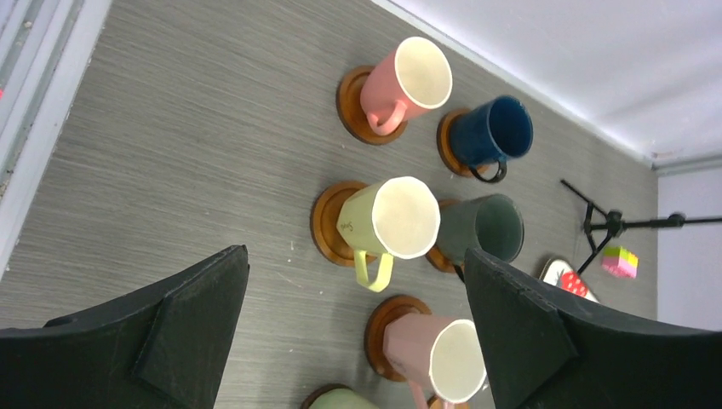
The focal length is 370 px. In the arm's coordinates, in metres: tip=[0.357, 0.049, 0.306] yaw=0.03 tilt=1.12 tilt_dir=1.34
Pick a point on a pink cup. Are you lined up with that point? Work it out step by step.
Pink cup: at (432, 349)
Spot straight below the gripper: (231, 264)
Error right in the image ≈ 0.179 m
Error up in the image ≈ -0.084 m
Image right, in the arm's axes = (cos(yaw), sin(yaw)) = (cos(0.03), sin(0.03)) = (1.000, 0.030)
Image up, in the arm's axes = (-sin(yaw), cos(yaw)) = (-0.030, 1.000)
Move = error right × image right + error up × image up = 0.179 × (1.000, 0.030) + (-0.084) × (-0.030, 1.000) = (0.182, -0.079) m
Goal = tip + move = (0.357, 0.049) + (0.182, -0.079) = (0.539, -0.030) m
Distance to move = √(0.182² + (-0.079)²) = 0.198 m
Lined up (within 0.02 m)? 0.198 ≥ 0.02, so no
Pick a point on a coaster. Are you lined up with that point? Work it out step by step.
Coaster: at (352, 115)
Spot straight below the gripper: (231, 264)
Error right in the image ≈ 0.136 m
Error up in the image ≈ 0.194 m
Image right, in the arm's axes = (cos(yaw), sin(yaw)) = (cos(0.03), sin(0.03)) = (1.000, 0.030)
Image up, in the arm's axes = (-sin(yaw), cos(yaw)) = (-0.030, 1.000)
Move = error right × image right + error up × image up = 0.136 × (1.000, 0.030) + 0.194 × (-0.030, 1.000) = (0.130, 0.198) m
Goal = tip + move = (0.357, 0.049) + (0.130, 0.198) = (0.487, 0.247) m
Distance to move = √(0.130² + 0.198²) = 0.237 m
Lined up (within 0.02 m)? 0.237 ≥ 0.02, so no
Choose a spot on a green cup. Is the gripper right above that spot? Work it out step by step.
Green cup: at (495, 232)
Spot straight below the gripper: (231, 264)
Error right in the image ≈ 0.344 m
Error up in the image ≈ 0.049 m
Image right, in the arm's axes = (cos(yaw), sin(yaw)) = (cos(0.03), sin(0.03)) = (1.000, 0.030)
Image up, in the arm's axes = (-sin(yaw), cos(yaw)) = (-0.030, 1.000)
Move = error right × image right + error up × image up = 0.344 × (1.000, 0.030) + 0.049 × (-0.030, 1.000) = (0.343, 0.059) m
Goal = tip + move = (0.357, 0.049) + (0.343, 0.059) = (0.700, 0.108) m
Distance to move = √(0.343² + 0.059²) = 0.348 m
Lined up (within 0.02 m)? 0.348 ≥ 0.02, so no
